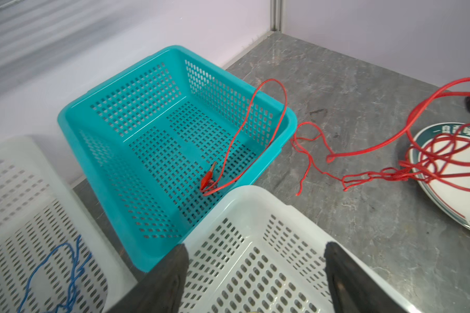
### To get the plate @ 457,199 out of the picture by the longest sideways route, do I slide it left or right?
Left

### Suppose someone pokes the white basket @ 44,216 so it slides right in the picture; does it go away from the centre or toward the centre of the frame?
Toward the centre

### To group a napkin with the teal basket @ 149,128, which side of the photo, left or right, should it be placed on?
Left

